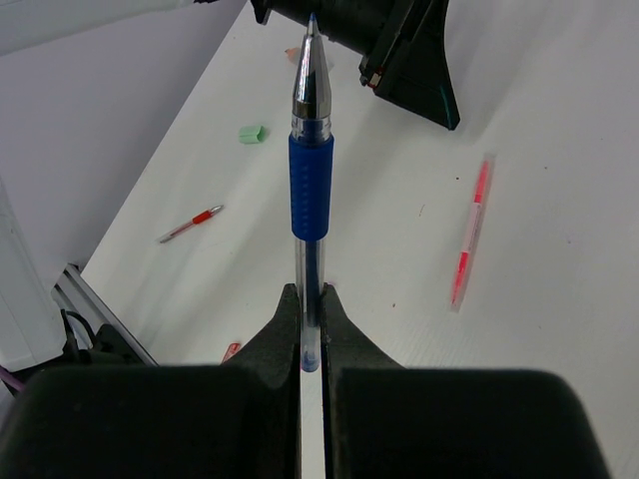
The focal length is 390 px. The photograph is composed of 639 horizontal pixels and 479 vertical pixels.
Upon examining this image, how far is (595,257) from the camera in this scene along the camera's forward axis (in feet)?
0.963

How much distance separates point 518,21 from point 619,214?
238mm

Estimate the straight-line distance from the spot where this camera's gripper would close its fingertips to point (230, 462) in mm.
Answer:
115

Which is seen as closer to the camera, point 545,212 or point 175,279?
point 545,212

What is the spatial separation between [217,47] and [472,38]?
535 mm

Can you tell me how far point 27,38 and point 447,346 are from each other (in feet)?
1.226

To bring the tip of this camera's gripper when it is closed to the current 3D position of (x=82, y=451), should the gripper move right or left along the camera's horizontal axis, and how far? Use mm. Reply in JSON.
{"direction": "left", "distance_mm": 17}

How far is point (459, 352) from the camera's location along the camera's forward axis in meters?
0.319

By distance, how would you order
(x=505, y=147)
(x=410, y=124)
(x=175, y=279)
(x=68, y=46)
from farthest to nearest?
(x=68, y=46)
(x=175, y=279)
(x=410, y=124)
(x=505, y=147)

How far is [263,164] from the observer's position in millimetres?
533

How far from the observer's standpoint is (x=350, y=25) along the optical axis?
330mm

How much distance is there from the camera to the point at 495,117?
380mm

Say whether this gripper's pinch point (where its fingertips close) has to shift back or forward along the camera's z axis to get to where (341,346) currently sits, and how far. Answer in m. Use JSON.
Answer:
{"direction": "back", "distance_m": 0.059}

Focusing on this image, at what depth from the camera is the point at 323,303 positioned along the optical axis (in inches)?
4.92

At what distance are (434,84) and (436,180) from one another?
91 millimetres

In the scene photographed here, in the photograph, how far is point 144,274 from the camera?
1.913 feet

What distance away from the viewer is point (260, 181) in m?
0.523

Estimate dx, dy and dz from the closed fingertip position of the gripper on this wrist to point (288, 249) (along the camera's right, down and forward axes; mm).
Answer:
(-32, -10, 305)

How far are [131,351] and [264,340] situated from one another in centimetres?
50.3

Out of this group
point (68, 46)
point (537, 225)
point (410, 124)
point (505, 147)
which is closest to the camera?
point (537, 225)

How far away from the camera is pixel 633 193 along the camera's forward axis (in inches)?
11.65

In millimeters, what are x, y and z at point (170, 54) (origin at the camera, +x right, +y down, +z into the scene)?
(-273, -345, 717)

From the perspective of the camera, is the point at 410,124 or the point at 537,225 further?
the point at 410,124

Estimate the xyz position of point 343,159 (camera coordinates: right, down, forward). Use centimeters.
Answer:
(3.1, -9.6, 46.1)

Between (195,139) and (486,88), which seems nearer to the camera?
(486,88)

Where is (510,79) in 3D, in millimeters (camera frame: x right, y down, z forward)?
(193, -161, 386)

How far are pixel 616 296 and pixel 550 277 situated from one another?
0.043 meters
